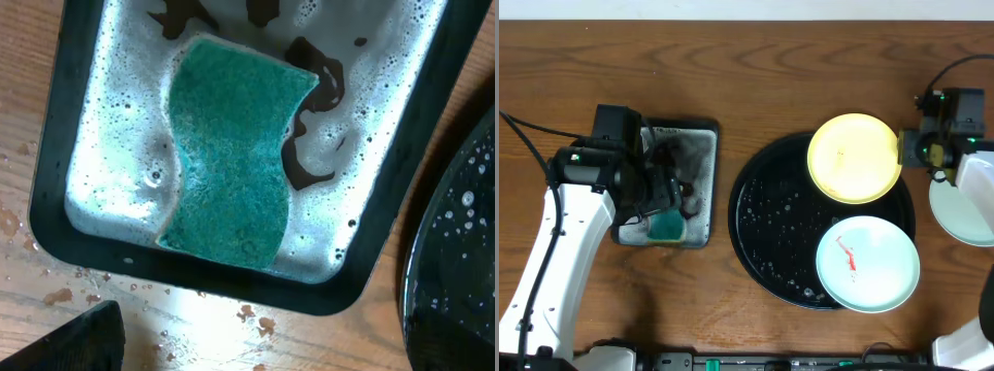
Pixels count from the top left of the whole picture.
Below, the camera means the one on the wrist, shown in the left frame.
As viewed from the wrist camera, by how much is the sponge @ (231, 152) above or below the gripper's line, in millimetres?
11 millimeters up.
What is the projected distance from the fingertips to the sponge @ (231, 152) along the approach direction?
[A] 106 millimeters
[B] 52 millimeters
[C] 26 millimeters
[A]
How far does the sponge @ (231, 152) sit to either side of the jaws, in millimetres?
18 millimeters left.
